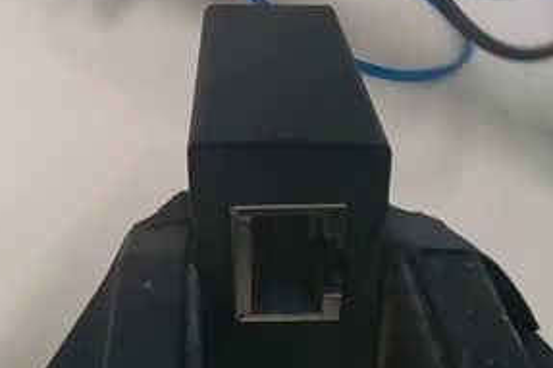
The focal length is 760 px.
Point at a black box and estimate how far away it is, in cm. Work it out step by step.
Pixel: (289, 155)
Edge pixels: (199, 273), (376, 273)
Span in pixels = 376 - 199 = 177 px
Actual span ≈ 1.8 cm
Distance from the camera = focal length · actual span / span in pixels = 760 · 1.8 / 177 = 7.7 cm
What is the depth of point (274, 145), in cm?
7.4
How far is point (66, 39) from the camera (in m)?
0.29
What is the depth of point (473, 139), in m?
0.35
